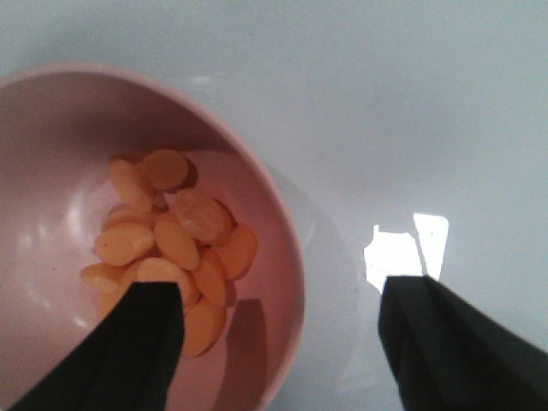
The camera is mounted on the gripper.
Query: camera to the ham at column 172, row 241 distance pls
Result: ~18.0 centimetres.
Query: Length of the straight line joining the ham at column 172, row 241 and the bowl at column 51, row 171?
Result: ~5.5 centimetres.
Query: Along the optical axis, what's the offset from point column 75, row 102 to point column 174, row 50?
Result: ~3.7 centimetres.
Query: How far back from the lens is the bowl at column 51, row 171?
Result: ~16.9 centimetres.
